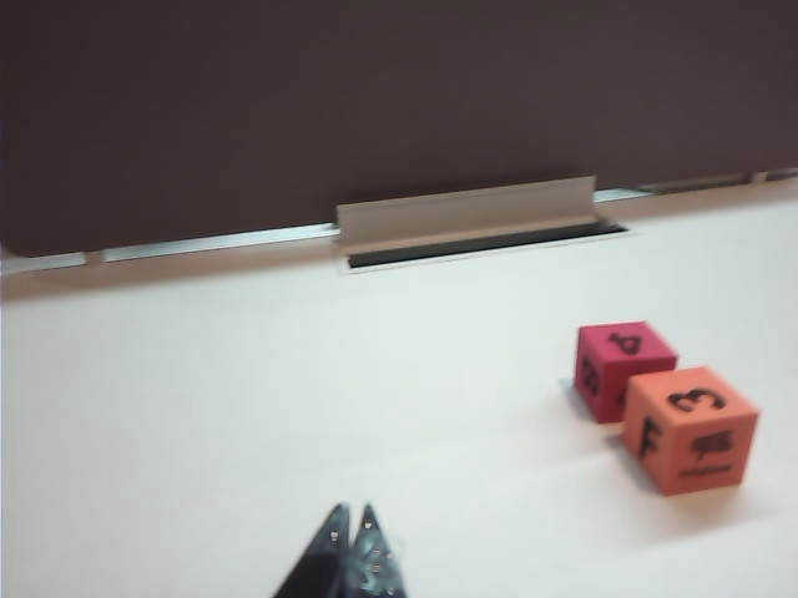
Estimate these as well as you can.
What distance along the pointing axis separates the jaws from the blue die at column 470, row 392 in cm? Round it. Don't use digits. Not visible.
Do you see an orange block anywhere? Yes or no? Yes.
Where in the image can you see a pink-red block? column 622, row 366
